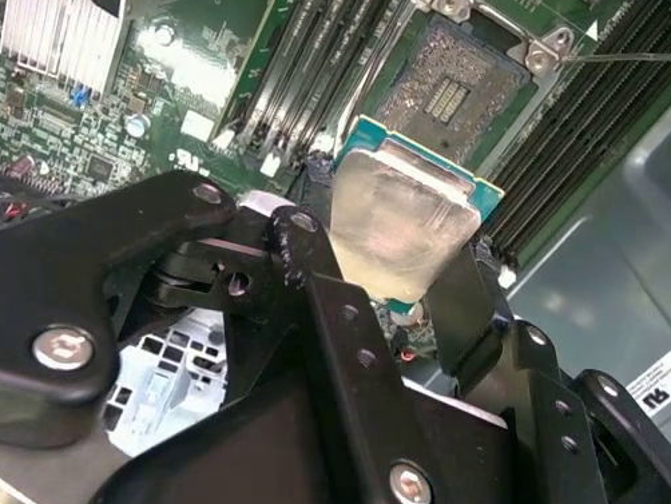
Q: Where along the depth axis is pixel [96, 134], counting from the camera (centimeters)?
A: 25.8
Q: Looking at this photo, what's the depth of pixel [320, 210] (centimeters)?
A: 13.1
Q: From where this photo was taken, how far away is pixel [241, 149] (centimeters)?
A: 24.6
Q: How far off is pixel [203, 320] from whoever took this picture (centimeters)?
A: 34.0
